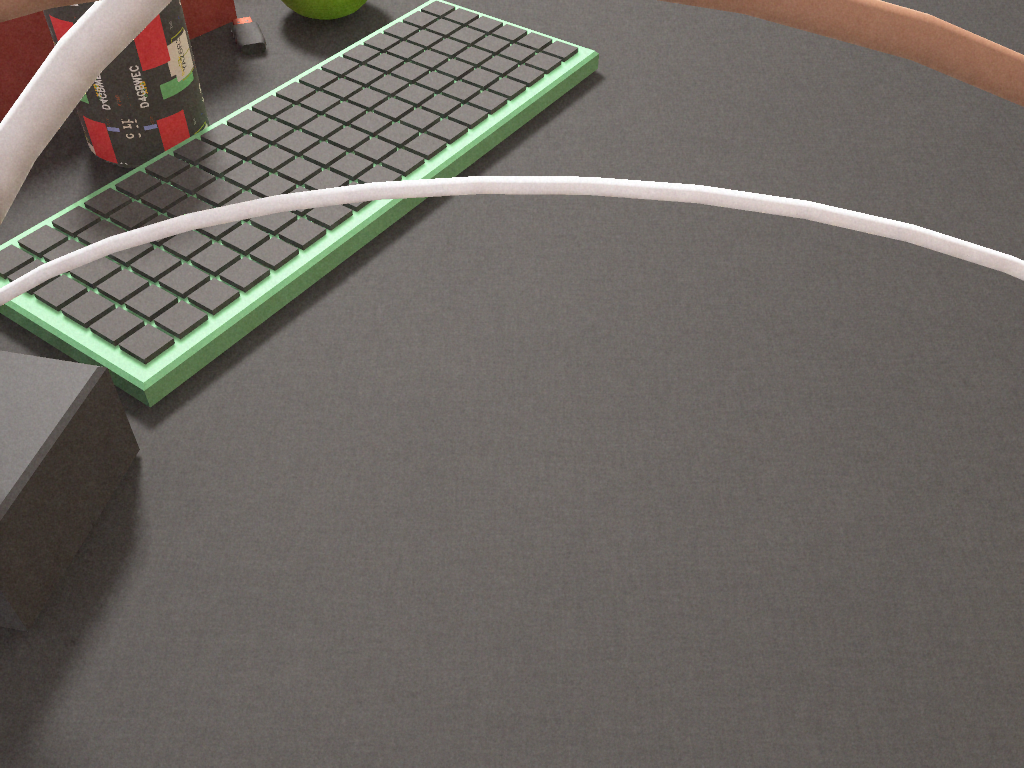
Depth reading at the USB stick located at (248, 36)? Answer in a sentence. By my estimate, the USB stick located at (248, 36) is 62.6 centimeters from the camera.
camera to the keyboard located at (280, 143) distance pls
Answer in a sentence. In this image, the depth of the keyboard located at (280, 143) is roughly 52.3 centimeters.
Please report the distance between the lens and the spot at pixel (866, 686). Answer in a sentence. The distance from the camera to the spot at pixel (866, 686) is 32.7 centimeters.
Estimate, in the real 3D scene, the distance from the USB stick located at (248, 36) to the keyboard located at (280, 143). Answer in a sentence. As the crow flies, the USB stick located at (248, 36) to the keyboard located at (280, 143) is 14.6 centimeters.
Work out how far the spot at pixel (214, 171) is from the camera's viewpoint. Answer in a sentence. The distance between the lens and the spot at pixel (214, 171) is 50.5 centimeters.
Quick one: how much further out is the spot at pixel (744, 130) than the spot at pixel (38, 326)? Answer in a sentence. The range offset of the spot at pixel (744, 130) beyond the spot at pixel (38, 326) is 14.1 centimeters.
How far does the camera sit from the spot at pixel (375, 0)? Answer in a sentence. The camera is separated from the spot at pixel (375, 0) by 68.4 centimeters.
